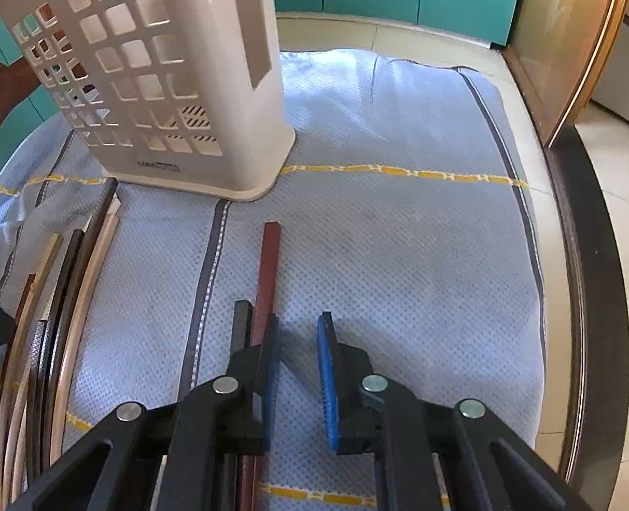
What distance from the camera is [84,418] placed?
0.096 meters

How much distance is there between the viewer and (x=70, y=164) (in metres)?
0.162

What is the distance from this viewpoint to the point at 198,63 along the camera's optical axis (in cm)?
8.0

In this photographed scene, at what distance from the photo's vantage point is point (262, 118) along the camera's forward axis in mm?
122

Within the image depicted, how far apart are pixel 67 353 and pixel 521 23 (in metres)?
1.389

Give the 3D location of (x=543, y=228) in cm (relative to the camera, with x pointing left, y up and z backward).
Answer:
(-51.0, 5.4, -57.3)

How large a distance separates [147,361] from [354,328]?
82mm

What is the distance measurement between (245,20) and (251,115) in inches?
1.57

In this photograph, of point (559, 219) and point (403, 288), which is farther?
point (559, 219)

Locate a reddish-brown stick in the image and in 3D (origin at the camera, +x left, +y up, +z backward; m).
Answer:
(266, 270), at (0.018, -0.006, -0.123)

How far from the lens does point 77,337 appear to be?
0.112 metres

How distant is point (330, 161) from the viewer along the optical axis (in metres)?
0.147

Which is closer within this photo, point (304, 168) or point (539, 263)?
point (539, 263)

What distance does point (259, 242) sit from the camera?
131 millimetres

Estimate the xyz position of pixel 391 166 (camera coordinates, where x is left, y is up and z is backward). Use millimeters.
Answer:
(-37, 41, -143)

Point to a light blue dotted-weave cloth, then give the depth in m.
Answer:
[409, 238], 0.125 m

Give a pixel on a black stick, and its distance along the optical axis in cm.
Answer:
(241, 321), 11.2 cm

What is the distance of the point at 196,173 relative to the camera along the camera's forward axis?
0.444 ft

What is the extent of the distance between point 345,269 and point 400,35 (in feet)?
3.942

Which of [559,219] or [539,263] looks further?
[559,219]
